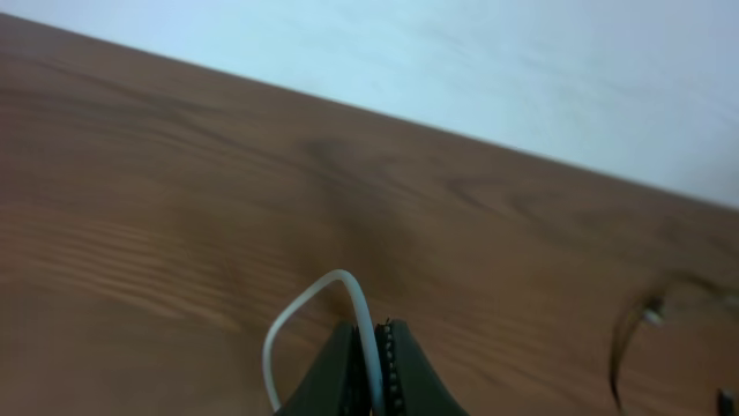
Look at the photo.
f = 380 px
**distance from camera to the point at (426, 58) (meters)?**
0.489

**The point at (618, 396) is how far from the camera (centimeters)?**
40.2

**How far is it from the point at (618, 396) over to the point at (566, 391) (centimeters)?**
6.2

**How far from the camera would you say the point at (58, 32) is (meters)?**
0.508

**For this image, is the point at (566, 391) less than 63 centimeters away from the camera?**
yes

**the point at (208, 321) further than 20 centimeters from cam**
yes

